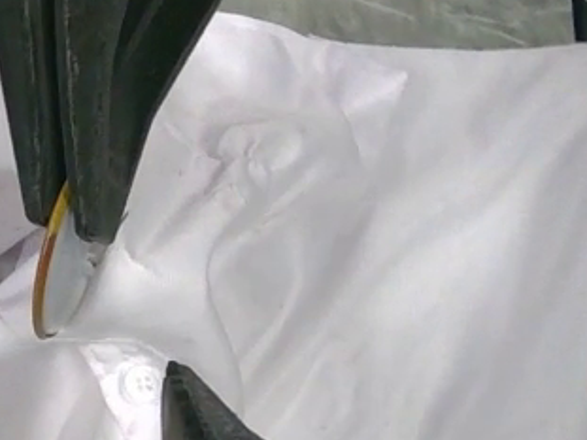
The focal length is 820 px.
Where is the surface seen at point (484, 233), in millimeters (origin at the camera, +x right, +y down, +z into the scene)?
(80, 7, 386)

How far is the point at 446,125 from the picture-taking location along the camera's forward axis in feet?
1.355

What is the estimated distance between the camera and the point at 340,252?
0.372 m

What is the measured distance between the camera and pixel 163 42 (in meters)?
0.167

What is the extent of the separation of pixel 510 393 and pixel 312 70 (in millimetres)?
153

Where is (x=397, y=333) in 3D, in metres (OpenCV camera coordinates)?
(0.042, 0.049, 0.363)

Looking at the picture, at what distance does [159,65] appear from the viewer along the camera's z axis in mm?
168

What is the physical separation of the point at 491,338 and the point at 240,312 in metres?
0.104

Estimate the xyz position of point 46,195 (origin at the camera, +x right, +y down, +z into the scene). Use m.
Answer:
(-0.049, -0.005, 0.156)

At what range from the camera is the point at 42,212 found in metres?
0.158

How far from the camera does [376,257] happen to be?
0.374 meters

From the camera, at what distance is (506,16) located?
0.454 metres

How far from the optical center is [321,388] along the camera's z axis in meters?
0.351

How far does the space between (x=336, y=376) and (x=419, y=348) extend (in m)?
0.037

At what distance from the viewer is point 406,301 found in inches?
14.52

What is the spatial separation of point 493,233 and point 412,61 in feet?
0.329
